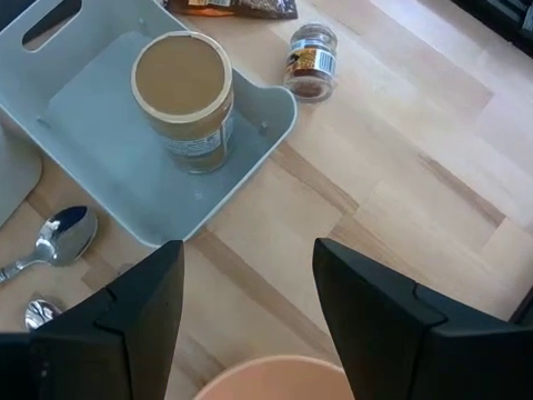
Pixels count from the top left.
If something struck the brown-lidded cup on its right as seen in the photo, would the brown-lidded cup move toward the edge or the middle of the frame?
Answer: The edge.
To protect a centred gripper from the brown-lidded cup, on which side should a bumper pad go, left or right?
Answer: Left.
